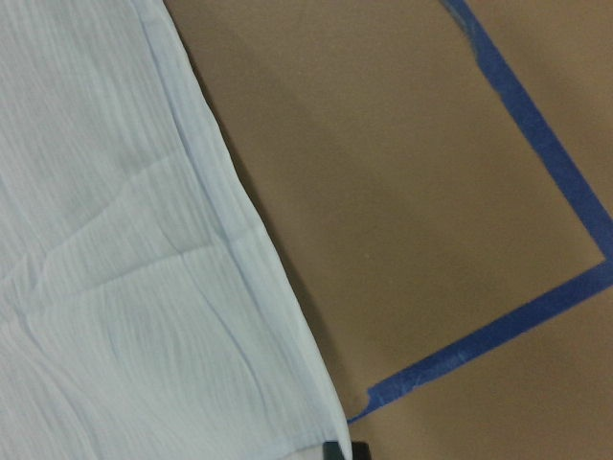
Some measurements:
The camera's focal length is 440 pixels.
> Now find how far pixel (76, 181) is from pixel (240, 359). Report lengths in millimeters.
About 124mm
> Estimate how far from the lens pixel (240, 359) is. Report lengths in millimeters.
About 209mm
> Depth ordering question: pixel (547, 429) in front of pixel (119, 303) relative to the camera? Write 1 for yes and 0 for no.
1
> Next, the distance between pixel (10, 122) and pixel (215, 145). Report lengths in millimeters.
About 117mm
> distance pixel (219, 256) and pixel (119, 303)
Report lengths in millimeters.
About 59mm
